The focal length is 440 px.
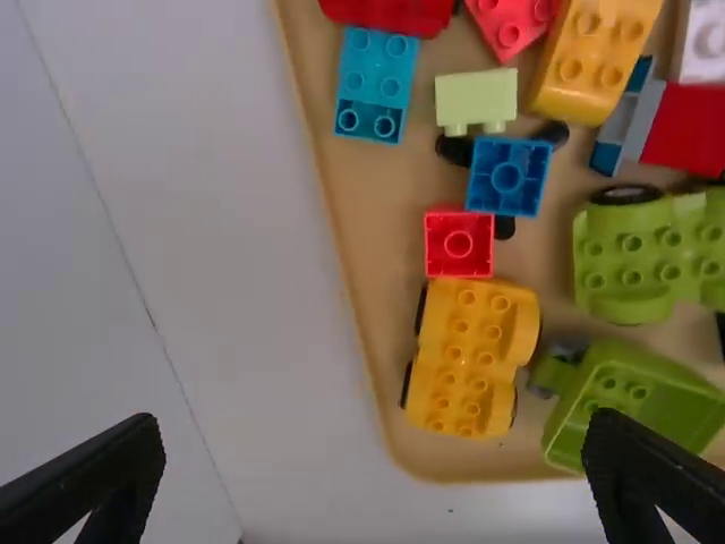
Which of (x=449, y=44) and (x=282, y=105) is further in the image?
(x=282, y=105)

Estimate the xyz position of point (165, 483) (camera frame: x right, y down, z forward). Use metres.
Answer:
(-0.133, 0.134, 0.283)

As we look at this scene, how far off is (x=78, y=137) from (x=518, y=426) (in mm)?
313

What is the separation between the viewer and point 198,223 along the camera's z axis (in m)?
0.261

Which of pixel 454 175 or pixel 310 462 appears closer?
pixel 454 175

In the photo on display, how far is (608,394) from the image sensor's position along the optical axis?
0.714 ft

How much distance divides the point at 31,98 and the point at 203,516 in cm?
28.1

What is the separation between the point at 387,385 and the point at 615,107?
0.193 m

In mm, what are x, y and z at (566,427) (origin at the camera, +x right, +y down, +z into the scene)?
(100, 78, 226)

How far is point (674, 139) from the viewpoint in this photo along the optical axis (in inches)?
7.16

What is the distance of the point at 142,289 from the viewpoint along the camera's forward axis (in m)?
0.284

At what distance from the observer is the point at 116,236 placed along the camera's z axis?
271 millimetres

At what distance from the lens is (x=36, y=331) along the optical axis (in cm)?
21.5

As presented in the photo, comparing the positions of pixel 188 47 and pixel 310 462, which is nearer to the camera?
pixel 188 47

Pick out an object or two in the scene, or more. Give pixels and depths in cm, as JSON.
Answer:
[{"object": "yellow brick", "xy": [594, 57], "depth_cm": 17.3}]

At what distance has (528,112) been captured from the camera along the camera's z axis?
0.201m

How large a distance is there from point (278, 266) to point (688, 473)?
22.5 centimetres

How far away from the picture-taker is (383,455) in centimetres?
30.2
